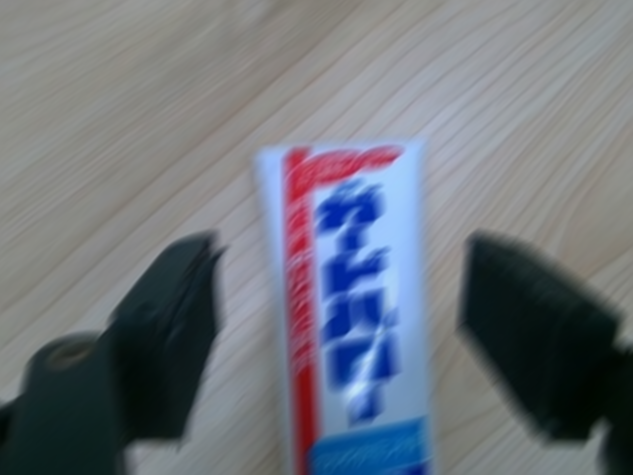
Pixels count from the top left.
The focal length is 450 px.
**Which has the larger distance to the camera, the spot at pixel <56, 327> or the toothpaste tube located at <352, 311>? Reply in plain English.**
The spot at pixel <56, 327> is the more distant one.

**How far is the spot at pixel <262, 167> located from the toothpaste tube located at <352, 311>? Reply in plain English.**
It's about 0.062 meters.

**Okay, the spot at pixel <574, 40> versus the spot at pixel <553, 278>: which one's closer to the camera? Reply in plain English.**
The spot at pixel <553, 278>, I think.

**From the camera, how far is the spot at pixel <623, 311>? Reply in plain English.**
That's 0.160 meters.

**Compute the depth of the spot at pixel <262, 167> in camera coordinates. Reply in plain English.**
Depth: 0.158 meters.

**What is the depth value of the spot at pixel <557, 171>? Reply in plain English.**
0.173 meters.

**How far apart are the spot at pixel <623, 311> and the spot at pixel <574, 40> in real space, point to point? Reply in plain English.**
The distance is about 0.111 meters.

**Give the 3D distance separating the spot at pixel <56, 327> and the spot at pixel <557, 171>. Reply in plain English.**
It's about 0.194 meters.

